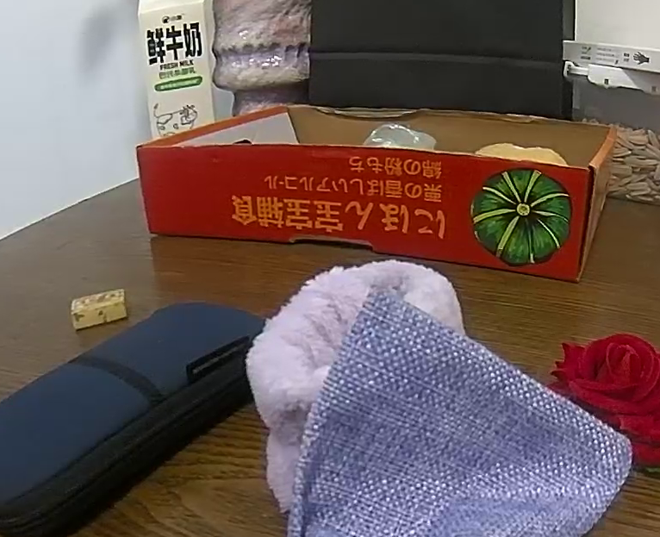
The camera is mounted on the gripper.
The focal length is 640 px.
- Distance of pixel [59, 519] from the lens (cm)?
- 18.1 centimetres
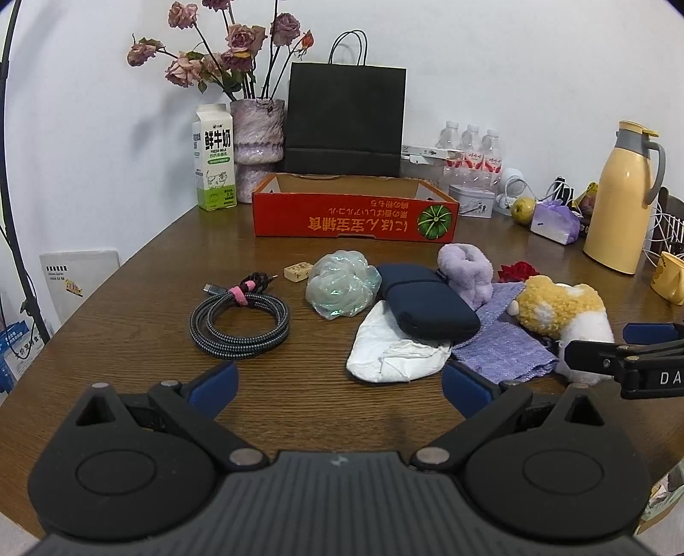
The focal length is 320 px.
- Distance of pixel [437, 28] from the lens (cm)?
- 59.9 centimetres
